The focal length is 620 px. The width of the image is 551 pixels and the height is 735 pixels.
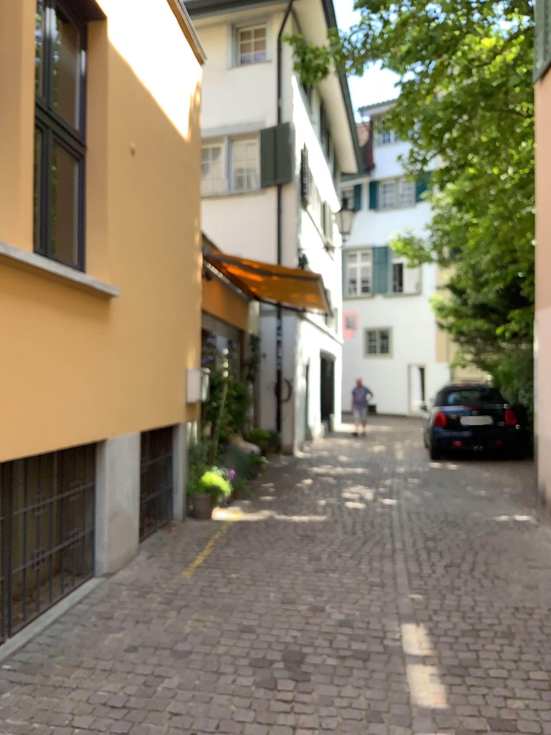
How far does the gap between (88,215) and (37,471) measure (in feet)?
6.25

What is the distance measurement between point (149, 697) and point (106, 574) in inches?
70.3

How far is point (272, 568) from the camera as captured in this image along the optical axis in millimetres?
4664

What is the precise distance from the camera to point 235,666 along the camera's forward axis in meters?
3.08

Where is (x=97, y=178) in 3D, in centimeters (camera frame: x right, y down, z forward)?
(-131, -137, 453)

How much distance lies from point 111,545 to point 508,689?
2836 millimetres

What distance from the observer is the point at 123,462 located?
4.72m

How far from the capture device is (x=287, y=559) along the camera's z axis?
4.89 m

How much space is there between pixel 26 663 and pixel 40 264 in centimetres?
208

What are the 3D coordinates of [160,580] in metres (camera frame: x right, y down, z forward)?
(-0.81, 1.51, 4.34)

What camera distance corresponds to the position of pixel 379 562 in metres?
4.85

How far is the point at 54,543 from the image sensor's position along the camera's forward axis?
12.9 ft

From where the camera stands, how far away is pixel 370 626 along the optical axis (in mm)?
3609

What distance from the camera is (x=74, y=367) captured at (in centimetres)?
394

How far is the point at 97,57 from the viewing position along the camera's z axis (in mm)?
4516

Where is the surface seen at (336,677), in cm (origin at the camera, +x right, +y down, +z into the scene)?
(29, 152, 300)
